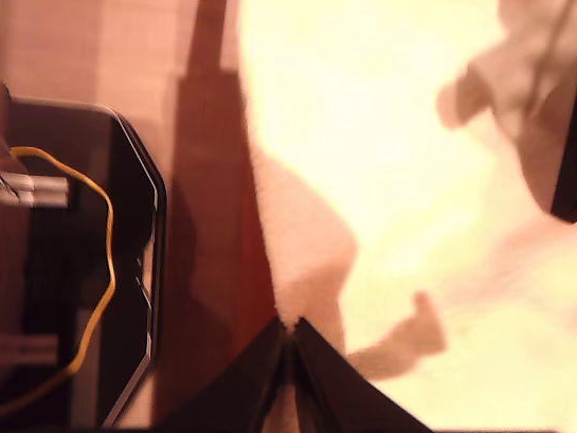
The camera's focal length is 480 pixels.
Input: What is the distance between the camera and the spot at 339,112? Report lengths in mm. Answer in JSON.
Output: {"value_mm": 195}
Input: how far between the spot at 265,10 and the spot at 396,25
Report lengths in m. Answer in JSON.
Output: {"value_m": 0.057}
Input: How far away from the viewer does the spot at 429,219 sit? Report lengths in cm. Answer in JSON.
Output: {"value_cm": 19.9}
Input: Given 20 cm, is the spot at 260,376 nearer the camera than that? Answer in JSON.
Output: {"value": true}
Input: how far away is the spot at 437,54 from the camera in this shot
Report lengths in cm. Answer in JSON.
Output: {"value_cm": 21.0}
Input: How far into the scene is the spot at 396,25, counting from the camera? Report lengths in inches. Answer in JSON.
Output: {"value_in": 8.2}
